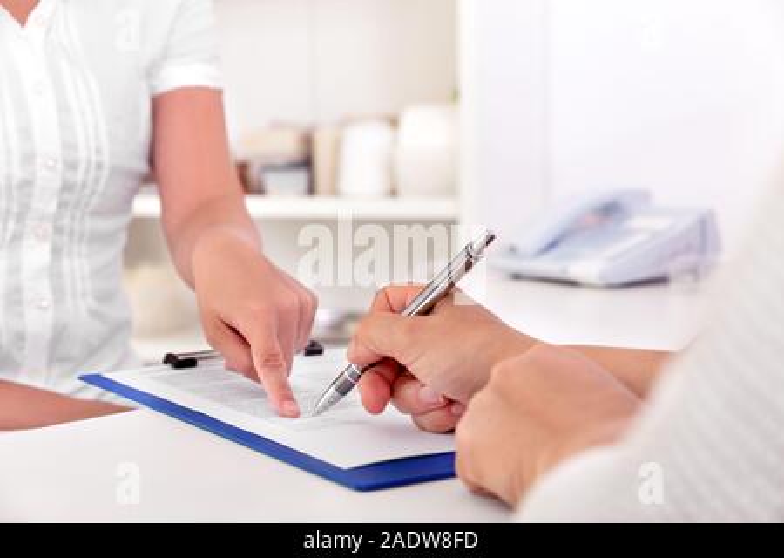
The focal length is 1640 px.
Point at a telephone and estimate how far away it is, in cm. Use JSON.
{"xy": [614, 241], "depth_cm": 165.2}
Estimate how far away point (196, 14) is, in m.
1.399
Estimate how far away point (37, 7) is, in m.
1.282
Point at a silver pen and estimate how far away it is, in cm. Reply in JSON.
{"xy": [412, 309], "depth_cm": 92.7}
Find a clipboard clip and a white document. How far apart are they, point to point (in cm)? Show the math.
Clipboard clip: pixel (216, 356), depth ≈ 109.3 cm
White document: pixel (304, 433), depth ≈ 89.5 cm
Offset in the image plane ≈ 7.6 cm
Depth offset = 109.3 - 89.5 = 19.8 cm
Total distance = √(offset in the image plane² + depth offset²) = √(7.6² + 19.8²) = 21.2 cm
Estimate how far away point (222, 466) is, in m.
0.844
